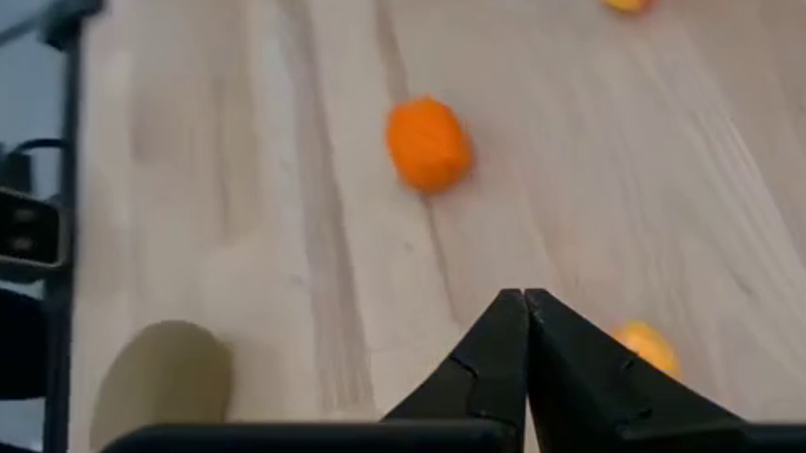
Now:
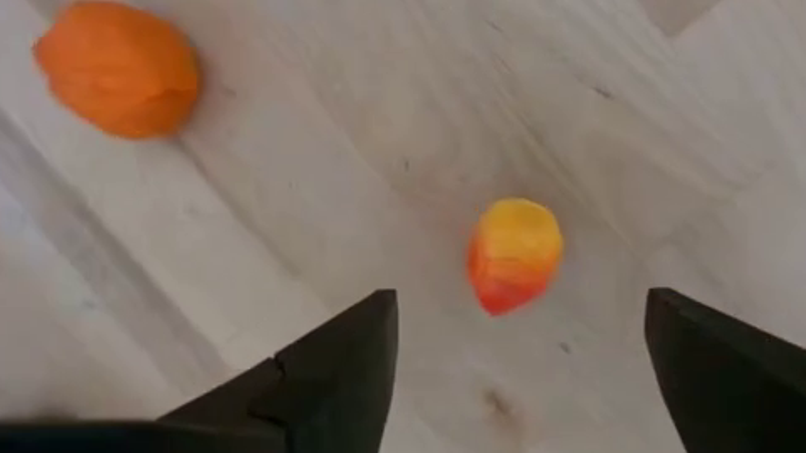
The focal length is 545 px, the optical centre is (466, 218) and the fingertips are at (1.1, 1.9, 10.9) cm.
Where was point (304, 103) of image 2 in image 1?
[523, 210]
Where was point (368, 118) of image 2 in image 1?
[563, 238]
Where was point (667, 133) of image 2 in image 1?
[786, 334]
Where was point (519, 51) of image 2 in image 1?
[691, 236]
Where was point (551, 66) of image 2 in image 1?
[712, 256]
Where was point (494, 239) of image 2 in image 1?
[629, 339]
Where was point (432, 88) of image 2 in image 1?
[618, 238]
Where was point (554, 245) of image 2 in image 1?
[672, 365]
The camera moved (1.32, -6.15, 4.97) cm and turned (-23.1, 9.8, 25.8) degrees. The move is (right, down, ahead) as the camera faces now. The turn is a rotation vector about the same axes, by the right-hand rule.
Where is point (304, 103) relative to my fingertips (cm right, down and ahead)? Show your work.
Same point in image 1: (523, 210)
Lens distortion: small
With the camera's turn undone = (523, 210) rotated by (23.1, -9.8, -25.8) degrees = (370, -22)
Disparity in y = -22 - 103 = -125 px
Pixels from centre = -22 - 218 = -240 px
Depth = (focal length × move down - pixels from centre × move ahead) / disparity = (545 × (-6.15) - (-240) × 4.97) / (-125) = (-3351.75 - (-1192.8)) / (-125) = -2158.95 / (-125) = 17.3 cm
Right of the camera = (x - centre x) × depth / focal length = (304 - 466) × 17.3 / 545 = -5.1 cm
Down from the camera = (y - centre y) × depth / focal length = (103 - 218) × 17.3 / 545 = -3.7 cm
From the fingertips = (right, down, depth) - fingertips = (-5.1, -3.7, 17.3) - (1.1, 1.9, 10.9) = (-6.2, -5.6, 6.4) cm
Would the fingertips close on that exact spot? no
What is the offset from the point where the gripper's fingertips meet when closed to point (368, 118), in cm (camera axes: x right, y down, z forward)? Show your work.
Same point in image 1: (563, 238)
Lens distortion: small
With the camera's turn undone = (563, 238) rotated by (23.1, -9.8, -25.8) degrees = (422, -10)
Disparity in y = -10 - 118 = -128 px
Pixels from centre = -10 - 218 = -228 px
Depth = (focal length × move down - pixels from centre × move ahead) / disparity = (545 × (-6.15) - (-228) × 4.97) / (-128) = (-3351.75 - (-1133.16)) / (-128) = -2218.59 / (-128) = 17.3 cm
Right of the camera = (x - centre x) × depth / focal length = (368 - 466) × 17.3 / 545 = -3.1 cm
Down from the camera = (y - centre y) × depth / focal length = (118 - 218) × 17.3 / 545 = -3.2 cm
From the fingertips = (right, down, depth) - fingertips = (-3.1, -3.2, 17.3) - (1.1, 1.9, 10.9) = (-4.2, -5.1, 6.4) cm
Would the fingertips close on that exact spot? no
